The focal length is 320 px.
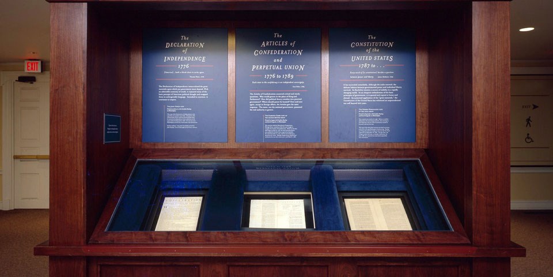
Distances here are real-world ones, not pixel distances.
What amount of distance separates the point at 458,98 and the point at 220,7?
1327 mm

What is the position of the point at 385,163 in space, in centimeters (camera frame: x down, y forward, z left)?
(15, 195, -66)

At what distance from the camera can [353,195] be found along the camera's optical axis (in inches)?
73.5

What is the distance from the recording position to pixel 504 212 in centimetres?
155

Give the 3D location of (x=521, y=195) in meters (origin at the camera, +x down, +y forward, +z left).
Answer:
(1.17, 6.64, -5.03)

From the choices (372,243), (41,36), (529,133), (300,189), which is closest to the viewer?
(372,243)

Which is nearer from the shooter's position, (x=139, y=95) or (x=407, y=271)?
(x=407, y=271)

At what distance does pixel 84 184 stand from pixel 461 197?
6.18 ft

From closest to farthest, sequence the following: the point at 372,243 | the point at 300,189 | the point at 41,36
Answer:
the point at 372,243, the point at 300,189, the point at 41,36

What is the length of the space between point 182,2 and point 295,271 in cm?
145

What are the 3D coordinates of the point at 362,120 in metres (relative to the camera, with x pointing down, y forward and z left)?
(-0.11, 2.03, -0.54)

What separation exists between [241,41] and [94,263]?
1473 mm

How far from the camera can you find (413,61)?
6.66 ft

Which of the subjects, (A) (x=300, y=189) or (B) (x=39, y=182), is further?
(B) (x=39, y=182)

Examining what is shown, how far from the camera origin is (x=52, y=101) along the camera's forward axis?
1569 millimetres

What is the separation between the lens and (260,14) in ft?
6.37

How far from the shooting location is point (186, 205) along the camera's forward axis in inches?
71.4

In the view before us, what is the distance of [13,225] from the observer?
541 cm

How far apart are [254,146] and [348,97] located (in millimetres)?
663

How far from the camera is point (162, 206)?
1.80 metres

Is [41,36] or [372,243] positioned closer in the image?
[372,243]

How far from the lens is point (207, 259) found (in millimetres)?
1569

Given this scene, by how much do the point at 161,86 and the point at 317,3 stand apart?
1.08 m
